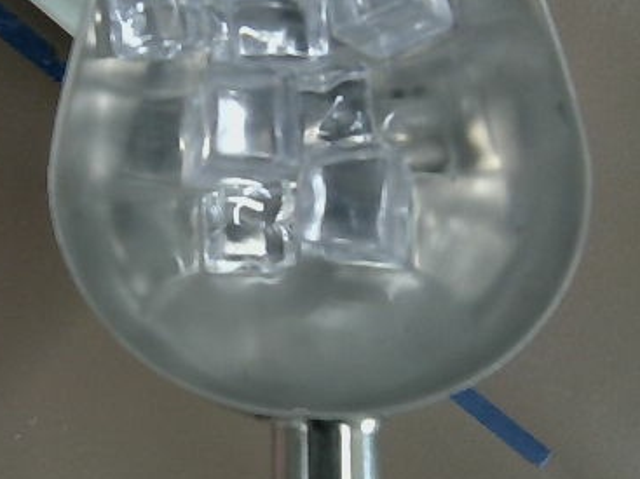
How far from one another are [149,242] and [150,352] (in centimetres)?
2.3

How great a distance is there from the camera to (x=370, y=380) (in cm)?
13.3

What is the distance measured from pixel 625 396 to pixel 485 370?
25.6 cm

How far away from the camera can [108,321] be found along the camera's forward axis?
0.458ft

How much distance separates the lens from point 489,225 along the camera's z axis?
0.157m

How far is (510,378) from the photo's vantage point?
35.9 cm

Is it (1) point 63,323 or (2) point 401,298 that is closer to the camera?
(2) point 401,298

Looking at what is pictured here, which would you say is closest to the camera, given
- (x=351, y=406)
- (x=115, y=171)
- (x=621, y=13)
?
(x=351, y=406)

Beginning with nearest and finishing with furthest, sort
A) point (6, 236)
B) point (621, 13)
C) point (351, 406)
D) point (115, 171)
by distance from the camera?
point (351, 406) < point (115, 171) < point (6, 236) < point (621, 13)

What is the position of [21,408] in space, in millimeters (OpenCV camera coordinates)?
(-126, 71, 329)

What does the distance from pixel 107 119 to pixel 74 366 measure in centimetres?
19.8

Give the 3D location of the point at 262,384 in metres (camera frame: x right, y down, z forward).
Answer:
(-0.009, 0.024, 0.132)

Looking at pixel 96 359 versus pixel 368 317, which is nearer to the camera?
pixel 368 317

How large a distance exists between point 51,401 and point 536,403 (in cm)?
21.1

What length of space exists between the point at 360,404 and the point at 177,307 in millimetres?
38

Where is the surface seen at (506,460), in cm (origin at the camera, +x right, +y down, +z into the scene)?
(8.3, 10.0, 36.6)

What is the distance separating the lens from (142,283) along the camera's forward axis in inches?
5.72

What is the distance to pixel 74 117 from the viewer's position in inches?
6.13

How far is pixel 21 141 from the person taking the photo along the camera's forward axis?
311 mm

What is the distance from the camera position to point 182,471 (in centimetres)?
34.4

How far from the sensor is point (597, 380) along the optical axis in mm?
365

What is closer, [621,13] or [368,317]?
[368,317]

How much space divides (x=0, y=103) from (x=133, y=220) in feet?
0.610
